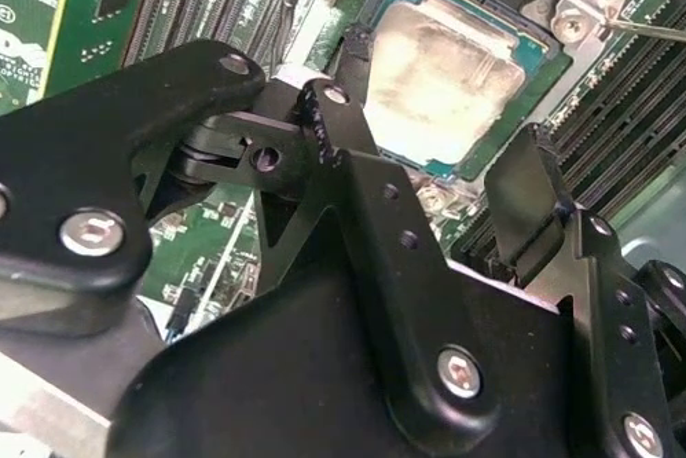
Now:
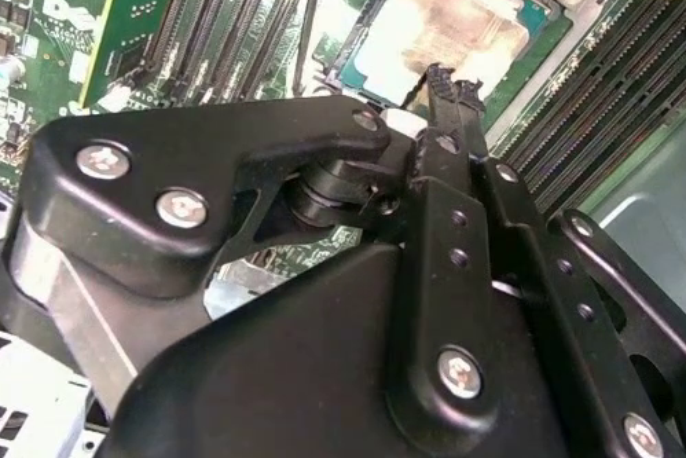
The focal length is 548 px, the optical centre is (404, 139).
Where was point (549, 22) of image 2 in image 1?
[546, 60]
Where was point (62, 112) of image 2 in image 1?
hidden
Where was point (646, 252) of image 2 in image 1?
hidden
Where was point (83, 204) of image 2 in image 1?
moved
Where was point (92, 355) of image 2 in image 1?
on the gripper
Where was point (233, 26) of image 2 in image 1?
hidden
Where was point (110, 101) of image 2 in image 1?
hidden
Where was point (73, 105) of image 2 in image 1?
hidden
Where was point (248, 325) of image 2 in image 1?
on the gripper
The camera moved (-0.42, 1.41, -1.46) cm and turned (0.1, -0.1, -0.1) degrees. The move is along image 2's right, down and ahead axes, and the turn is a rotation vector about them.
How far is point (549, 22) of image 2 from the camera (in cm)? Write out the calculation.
Match in image 1: (546, 60)
Lens distortion: small
Without the rotation = (546, 60) rotated by (-0.1, 0.1, 0.1) degrees = (547, 61)
Shift in y = 61 - 22 = 39 px
Pixels from centre = 61 - 139 = -78 px
Depth = (focal length * move down - pixels from centre * move ahead) / shift = (548 * 1.41 - (-78) * (-1.46)) / 39 = (772.68 - 113.88) / 39 = 658.8 / 39 = 16.9 cm
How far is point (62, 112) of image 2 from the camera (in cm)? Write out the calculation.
Match in image 1: hidden, so can't triangulate
Estimated depth ~ 19.0 cm
